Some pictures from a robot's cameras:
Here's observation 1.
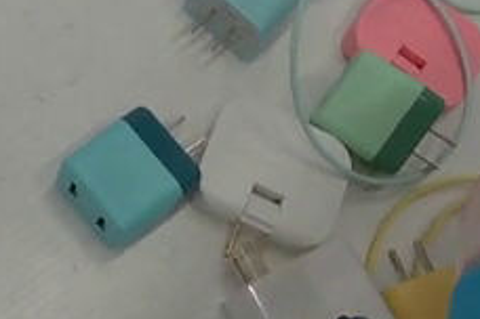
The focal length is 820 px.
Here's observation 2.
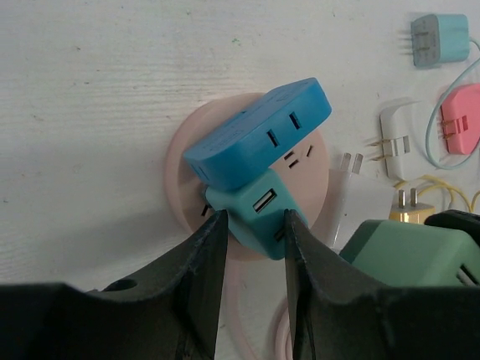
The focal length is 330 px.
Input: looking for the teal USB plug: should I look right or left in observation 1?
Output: left
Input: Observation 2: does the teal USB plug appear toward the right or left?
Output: right
